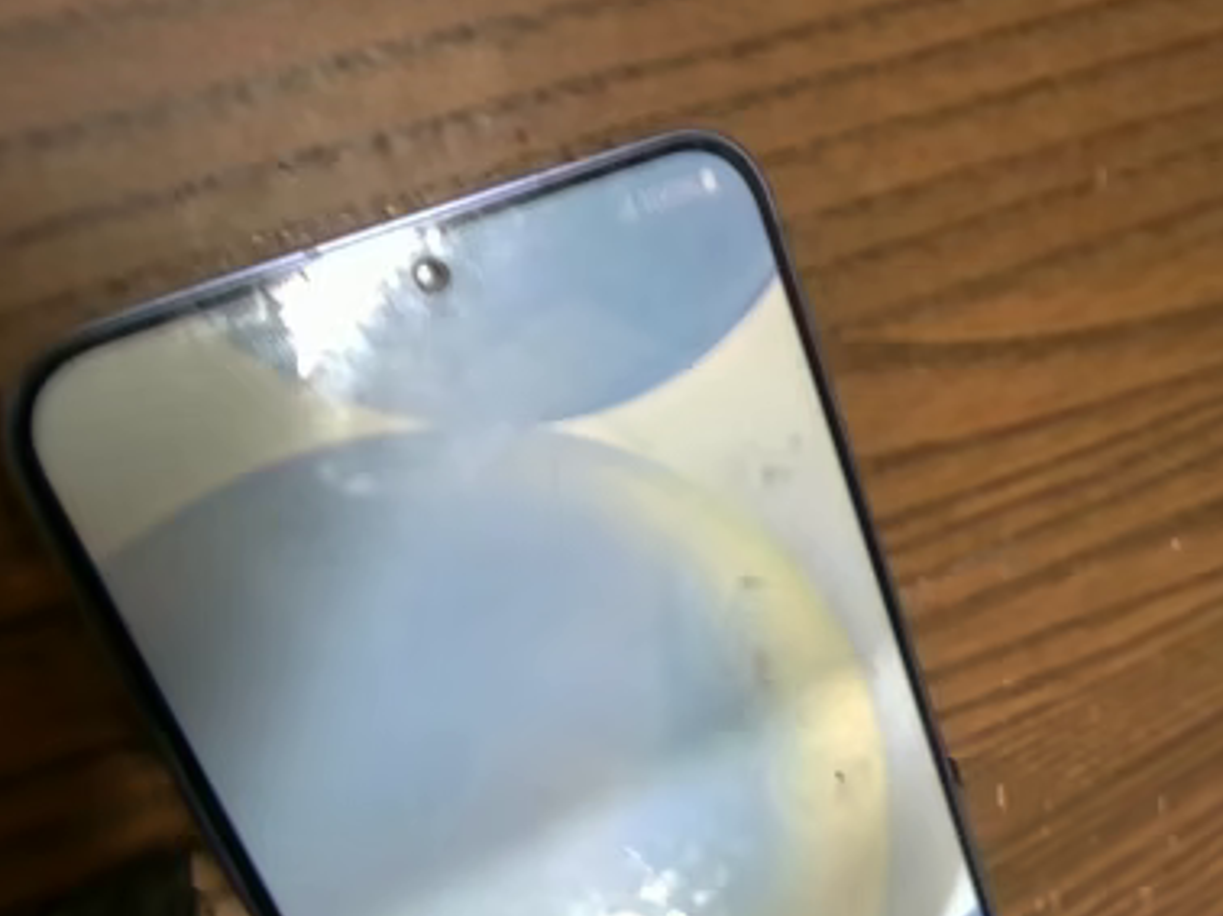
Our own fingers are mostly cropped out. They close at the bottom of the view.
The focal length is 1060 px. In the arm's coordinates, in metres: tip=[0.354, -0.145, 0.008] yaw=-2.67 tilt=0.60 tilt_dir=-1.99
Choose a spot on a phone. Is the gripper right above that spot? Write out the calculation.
Phone: at (438, 477)
Spot straight below the gripper: (588, 827)
Gap right in the image ≈ -0.017 m
Gap up in the image ≈ 0.039 m
Image right, in the arm's axes = (cos(yaw), sin(yaw)) = (cos(-2.67), sin(-2.67)) = (-0.891, -0.454)
Image up, in the arm's axes = (-sin(yaw), cos(yaw)) = (0.454, -0.891)
Move = gap right × image right + gap up × image up = -0.017 × (-0.891, -0.454) + 0.039 × (0.454, -0.891) = (0.033, -0.027) m
Goal = tip + move = (0.354, -0.145) + (0.033, -0.027) = (0.387, -0.172) m
Distance to move = √(0.033² + (-0.027)²) = 0.043 m
Lined up (within 0.02 m)? 0.043 ≥ 0.02, so no
